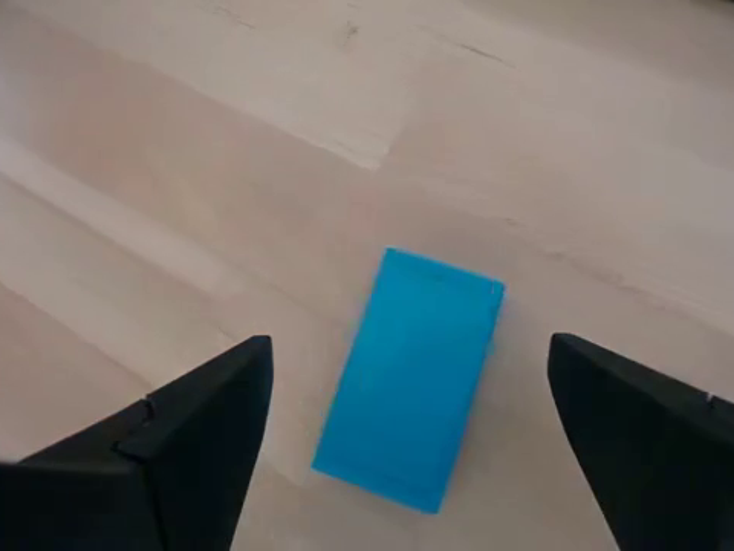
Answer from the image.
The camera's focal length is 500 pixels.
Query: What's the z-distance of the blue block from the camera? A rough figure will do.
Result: about 13 cm
